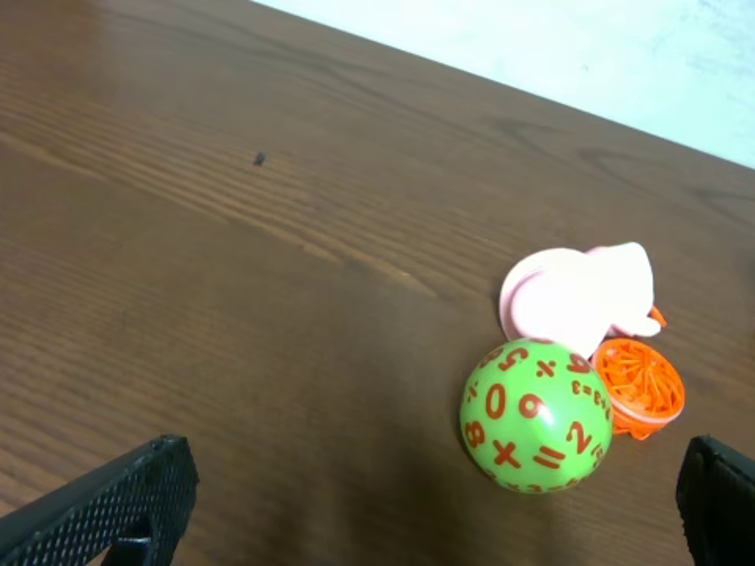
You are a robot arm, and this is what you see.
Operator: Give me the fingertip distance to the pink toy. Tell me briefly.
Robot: 19.0 centimetres.
